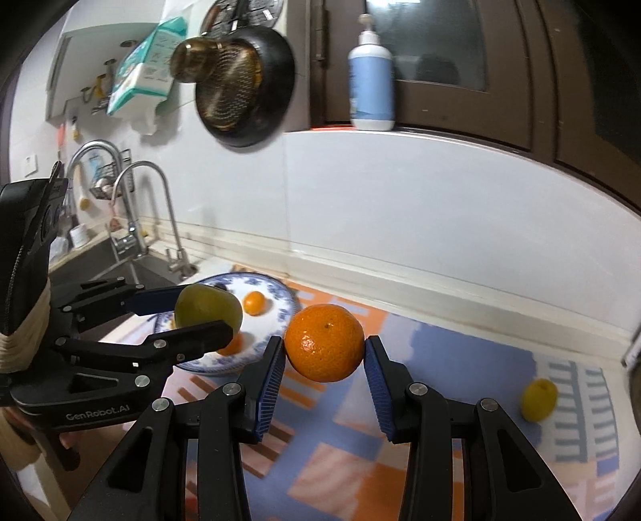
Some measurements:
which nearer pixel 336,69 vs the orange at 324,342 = orange at 324,342
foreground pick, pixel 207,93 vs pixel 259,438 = pixel 259,438
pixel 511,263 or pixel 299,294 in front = pixel 511,263
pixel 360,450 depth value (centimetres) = 18.1
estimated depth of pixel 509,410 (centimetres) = 18.8
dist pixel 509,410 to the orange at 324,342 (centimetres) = 25.4
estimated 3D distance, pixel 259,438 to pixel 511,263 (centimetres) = 34.5
